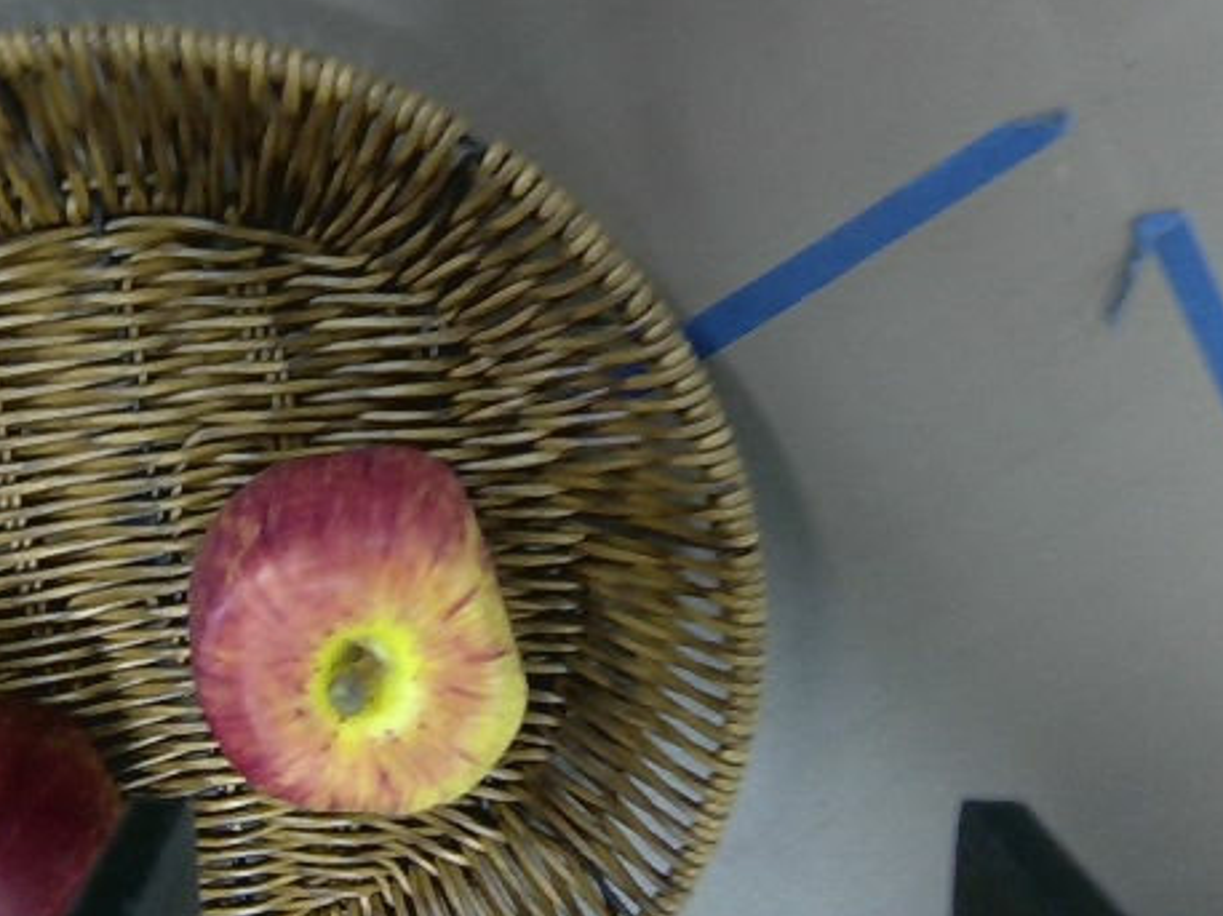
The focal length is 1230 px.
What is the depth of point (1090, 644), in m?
0.298
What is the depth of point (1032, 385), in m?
0.280
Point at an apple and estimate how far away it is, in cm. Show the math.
Location: (359, 660)
Opposite edges: (304, 456), (393, 814)
Size in pixels = √((393 − 304)² + (814 − 456)²) = 369 px
Physical size ≈ 6.8 cm
Depth = focal length × physical size ÷ size in pixels = 1230 × 6.8 ÷ 369 = 22.7 cm
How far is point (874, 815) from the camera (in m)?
0.305
